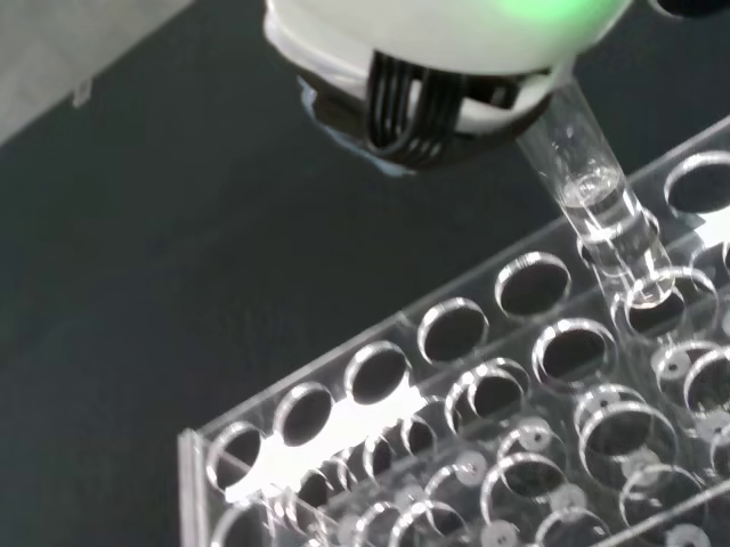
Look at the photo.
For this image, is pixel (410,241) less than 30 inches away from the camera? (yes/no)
Yes

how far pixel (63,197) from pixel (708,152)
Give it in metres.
0.462 metres

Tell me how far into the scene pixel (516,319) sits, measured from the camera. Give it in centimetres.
26.4 centimetres

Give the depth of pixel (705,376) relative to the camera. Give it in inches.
8.5 inches

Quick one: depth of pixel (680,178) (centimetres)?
26.2 centimetres

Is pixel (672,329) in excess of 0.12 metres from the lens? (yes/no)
Yes

